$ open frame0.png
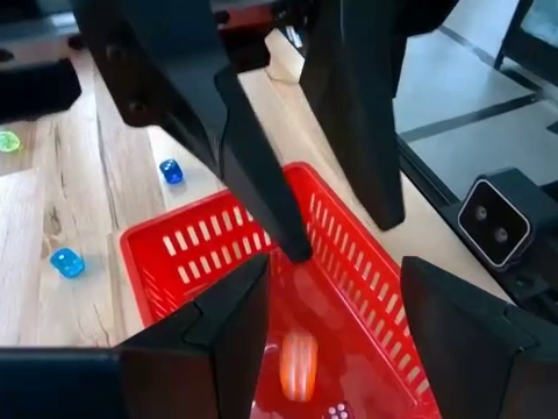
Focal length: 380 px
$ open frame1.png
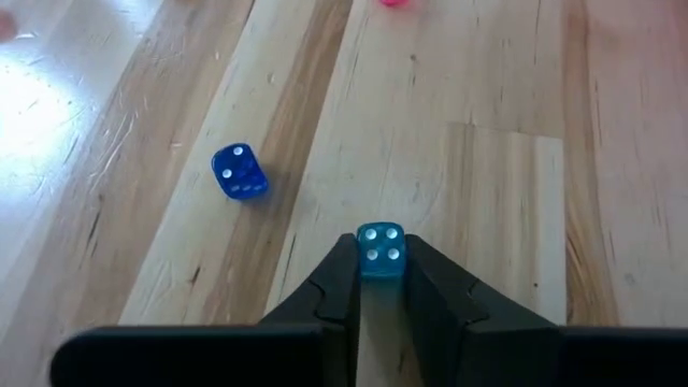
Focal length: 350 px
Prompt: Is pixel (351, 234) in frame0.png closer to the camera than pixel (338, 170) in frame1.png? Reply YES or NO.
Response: NO

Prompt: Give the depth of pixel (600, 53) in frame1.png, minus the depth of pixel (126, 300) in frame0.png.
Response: -0.117 m

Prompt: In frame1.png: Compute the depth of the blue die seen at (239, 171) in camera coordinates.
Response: about 0.106 m

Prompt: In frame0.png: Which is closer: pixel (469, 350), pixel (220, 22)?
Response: pixel (469, 350)

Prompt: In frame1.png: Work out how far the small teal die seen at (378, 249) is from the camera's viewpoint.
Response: about 0.097 m

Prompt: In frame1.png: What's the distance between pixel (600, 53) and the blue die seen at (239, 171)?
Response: about 0.134 m

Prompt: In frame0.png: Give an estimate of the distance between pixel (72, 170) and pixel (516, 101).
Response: about 2.033 m

